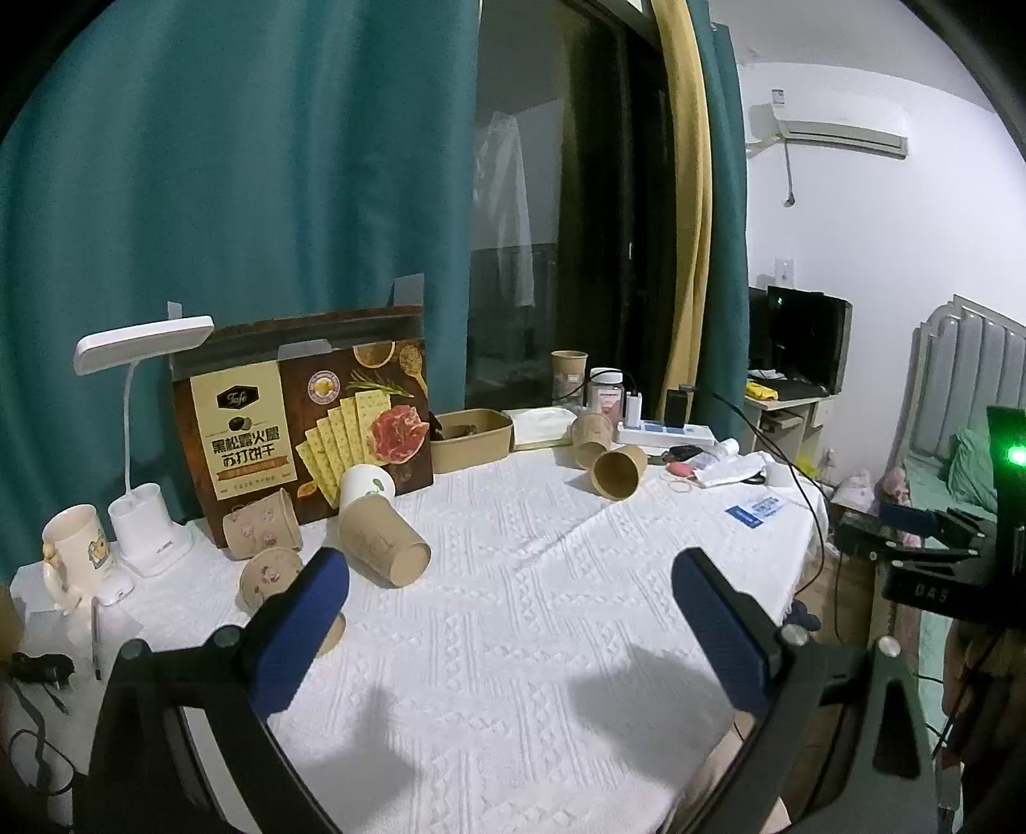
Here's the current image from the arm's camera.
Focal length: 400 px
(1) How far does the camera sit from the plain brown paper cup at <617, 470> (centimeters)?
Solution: Around 54.0 cm.
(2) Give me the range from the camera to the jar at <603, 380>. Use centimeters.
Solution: Around 74.7 cm.
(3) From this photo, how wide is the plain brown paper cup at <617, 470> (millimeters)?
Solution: Around 70 mm.
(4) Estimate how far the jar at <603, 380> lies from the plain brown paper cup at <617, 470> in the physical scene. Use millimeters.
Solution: Around 261 mm.
